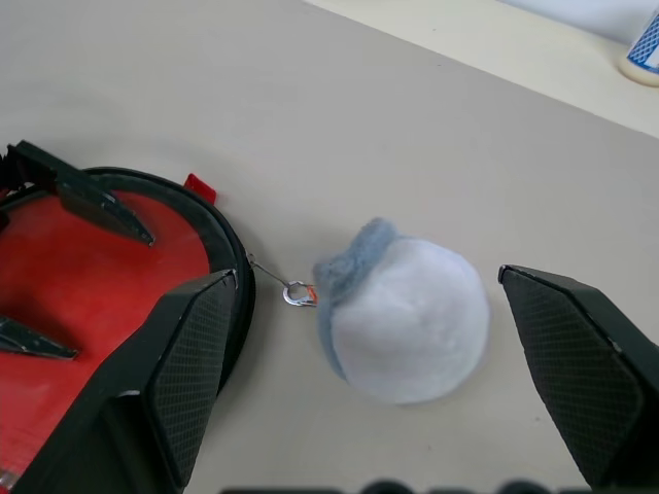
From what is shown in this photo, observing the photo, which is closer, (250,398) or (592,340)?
(592,340)

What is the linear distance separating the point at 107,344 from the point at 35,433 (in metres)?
0.043

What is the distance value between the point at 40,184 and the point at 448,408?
0.239 m

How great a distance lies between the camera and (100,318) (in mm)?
197

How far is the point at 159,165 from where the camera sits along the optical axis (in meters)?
0.273

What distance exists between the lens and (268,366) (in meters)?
0.198

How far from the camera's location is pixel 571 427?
0.075m

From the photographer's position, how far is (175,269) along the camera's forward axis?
8.28 inches

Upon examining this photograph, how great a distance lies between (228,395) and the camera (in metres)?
0.189

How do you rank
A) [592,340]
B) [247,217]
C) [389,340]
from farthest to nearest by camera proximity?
1. [247,217]
2. [389,340]
3. [592,340]

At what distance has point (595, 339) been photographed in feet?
0.224

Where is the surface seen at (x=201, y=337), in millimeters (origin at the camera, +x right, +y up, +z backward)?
(-24, -18, -79)

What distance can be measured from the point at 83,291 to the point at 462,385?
19.2 centimetres

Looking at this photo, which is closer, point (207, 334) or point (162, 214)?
point (207, 334)

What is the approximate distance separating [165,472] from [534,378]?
77 millimetres

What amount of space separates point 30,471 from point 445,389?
0.166 m

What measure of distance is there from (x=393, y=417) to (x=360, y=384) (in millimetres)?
21

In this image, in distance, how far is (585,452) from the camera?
71 millimetres

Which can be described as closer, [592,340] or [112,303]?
[592,340]

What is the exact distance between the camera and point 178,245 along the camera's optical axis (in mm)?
217

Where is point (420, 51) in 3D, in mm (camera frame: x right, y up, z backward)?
(97, 196, -404)

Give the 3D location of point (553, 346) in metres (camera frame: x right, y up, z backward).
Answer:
(0.046, -0.020, -0.081)

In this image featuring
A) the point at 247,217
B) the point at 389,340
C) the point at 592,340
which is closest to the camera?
the point at 592,340
